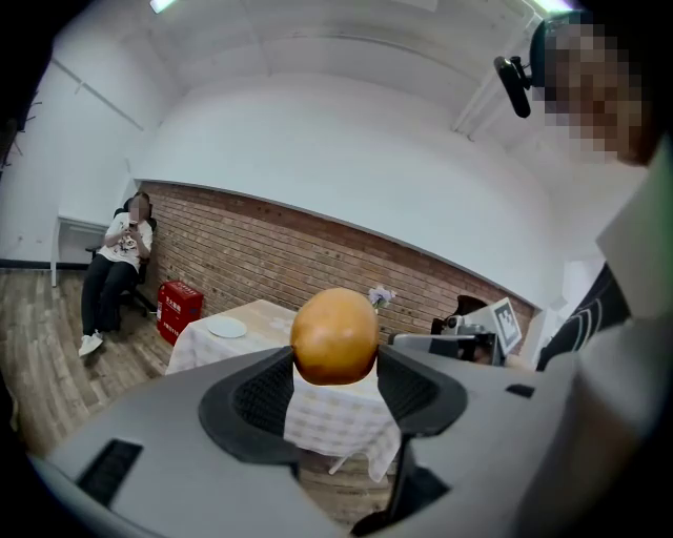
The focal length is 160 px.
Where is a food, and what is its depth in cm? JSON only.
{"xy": [334, 335], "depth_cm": 10.6}
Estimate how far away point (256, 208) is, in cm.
118.8
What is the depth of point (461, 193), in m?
1.055
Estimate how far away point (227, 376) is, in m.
0.060
